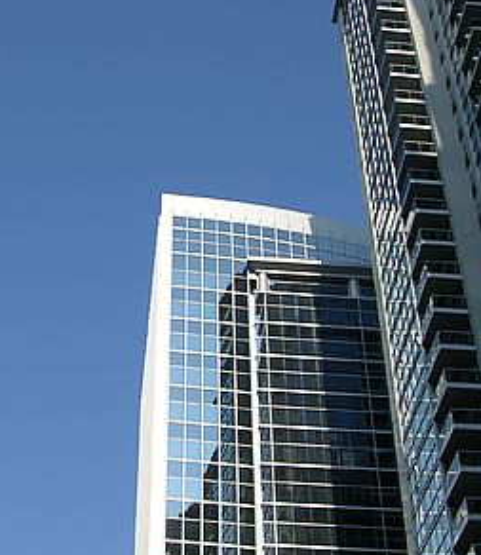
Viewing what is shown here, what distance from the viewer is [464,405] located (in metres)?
75.4

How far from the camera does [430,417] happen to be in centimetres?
7947

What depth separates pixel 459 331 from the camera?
79.3 meters

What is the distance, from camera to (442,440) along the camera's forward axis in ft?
251

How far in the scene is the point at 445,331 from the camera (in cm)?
7931

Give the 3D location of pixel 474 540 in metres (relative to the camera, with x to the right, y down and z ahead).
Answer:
(13.28, 14.95, 69.81)

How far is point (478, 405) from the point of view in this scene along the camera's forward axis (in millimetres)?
75115

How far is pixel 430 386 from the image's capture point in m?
80.0

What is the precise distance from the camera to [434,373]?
78411 mm

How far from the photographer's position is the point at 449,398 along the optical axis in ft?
245
